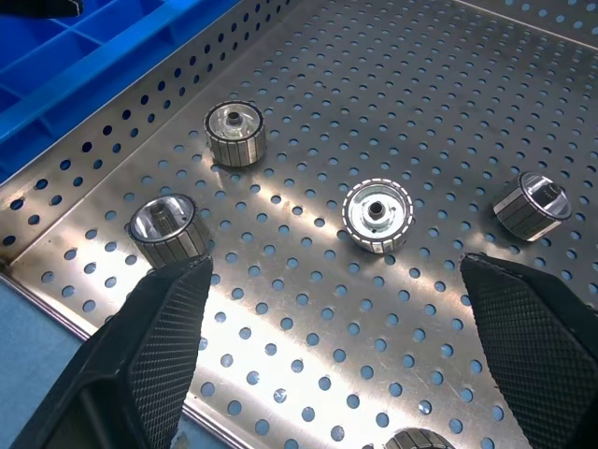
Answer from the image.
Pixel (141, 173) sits 24.4 cm from the camera.
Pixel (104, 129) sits 22.5 cm from the camera.
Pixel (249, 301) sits 20.8 cm from the camera.
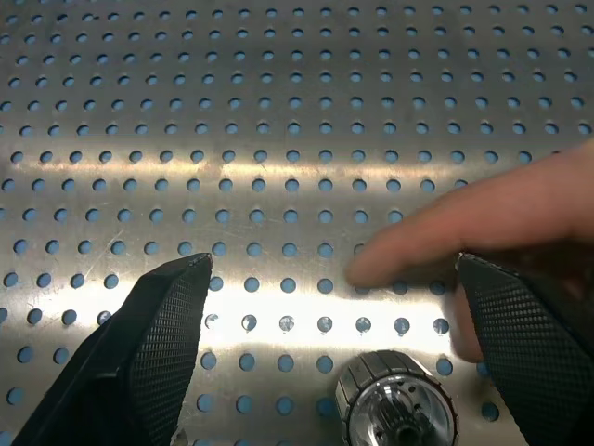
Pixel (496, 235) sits 11.6 cm from the camera.
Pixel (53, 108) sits 20.1 cm from the camera.
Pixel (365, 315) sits 15.8 cm from the camera.
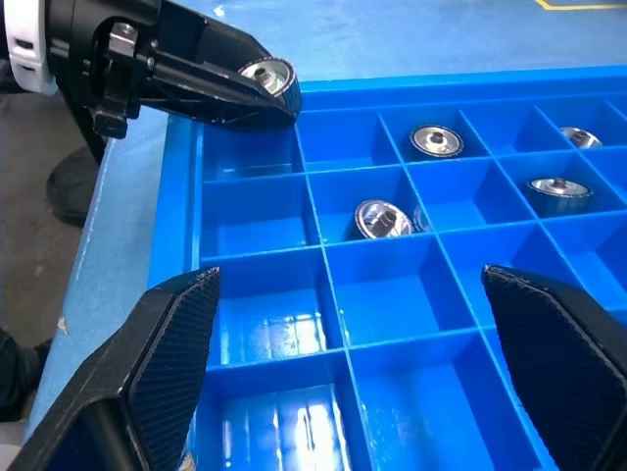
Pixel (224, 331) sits 19.1 cm from the camera.
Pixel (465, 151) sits 25.0 cm from the camera.
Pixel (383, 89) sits 23.3 cm from the camera.
